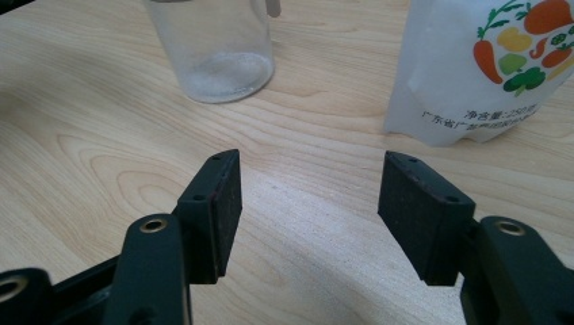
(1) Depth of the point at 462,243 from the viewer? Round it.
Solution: About 0.07 m.
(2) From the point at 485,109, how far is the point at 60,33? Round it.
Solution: Roughly 0.43 m in a straight line.
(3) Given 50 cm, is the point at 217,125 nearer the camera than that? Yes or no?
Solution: yes
